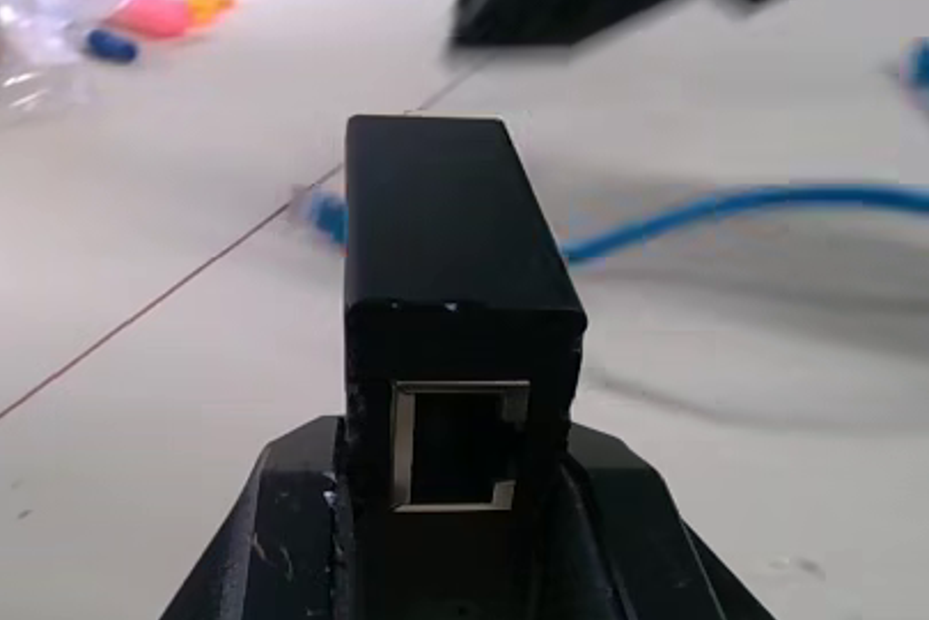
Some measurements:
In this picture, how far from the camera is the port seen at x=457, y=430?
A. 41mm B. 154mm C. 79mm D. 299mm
C
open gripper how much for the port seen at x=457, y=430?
11mm
